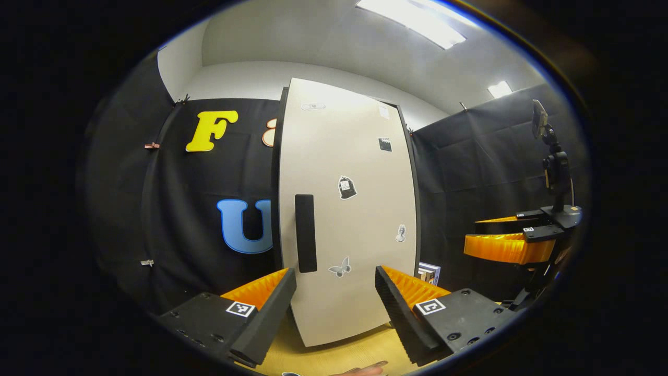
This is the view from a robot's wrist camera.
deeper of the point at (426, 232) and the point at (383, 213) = point at (426, 232)
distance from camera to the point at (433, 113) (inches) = 74.0
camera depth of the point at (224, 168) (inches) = 28.6
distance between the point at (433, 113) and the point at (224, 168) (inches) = 103.4
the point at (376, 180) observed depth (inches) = 15.5
